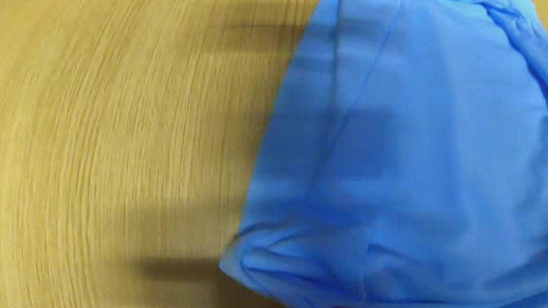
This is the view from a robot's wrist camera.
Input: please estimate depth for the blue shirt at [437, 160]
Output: Close to 16.8 cm.
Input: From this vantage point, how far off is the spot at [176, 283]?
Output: Roughly 15.4 cm.
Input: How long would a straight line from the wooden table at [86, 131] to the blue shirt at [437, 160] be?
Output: About 22.1 cm.
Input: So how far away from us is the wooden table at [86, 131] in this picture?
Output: About 17.8 cm.
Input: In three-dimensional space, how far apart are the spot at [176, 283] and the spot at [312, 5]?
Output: They're about 22.4 cm apart.
